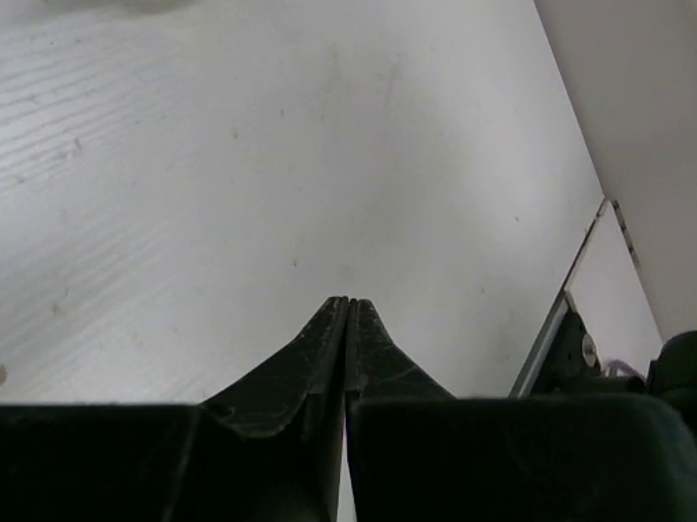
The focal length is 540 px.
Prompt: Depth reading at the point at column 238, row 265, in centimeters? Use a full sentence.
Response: The distance from the camera to the point at column 238, row 265 is 23.0 cm.

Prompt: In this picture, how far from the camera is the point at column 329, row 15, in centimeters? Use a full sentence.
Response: The z-distance from the camera to the point at column 329, row 15 is 29.9 cm.

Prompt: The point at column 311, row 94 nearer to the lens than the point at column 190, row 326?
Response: no

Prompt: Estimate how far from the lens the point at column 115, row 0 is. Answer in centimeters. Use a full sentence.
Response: The image puts the point at column 115, row 0 at a depth of 20.7 cm.

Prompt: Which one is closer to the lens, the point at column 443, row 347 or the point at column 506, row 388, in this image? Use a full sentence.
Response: Of the point at column 443, row 347 and the point at column 506, row 388, the one in front from the camera's view is the point at column 443, row 347.

